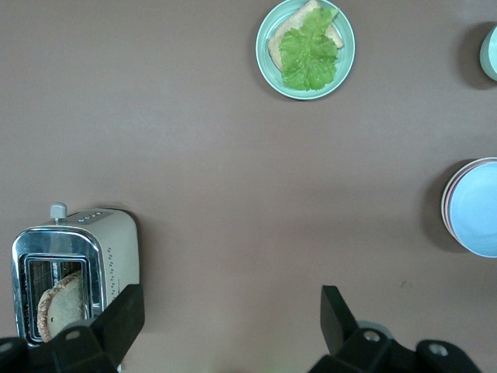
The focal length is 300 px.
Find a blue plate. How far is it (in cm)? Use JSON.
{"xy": [474, 201], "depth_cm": 64.4}
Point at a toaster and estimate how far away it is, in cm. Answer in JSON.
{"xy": [94, 241], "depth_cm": 49.6}
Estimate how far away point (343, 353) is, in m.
0.093
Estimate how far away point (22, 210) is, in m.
0.664
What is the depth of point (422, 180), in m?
0.656
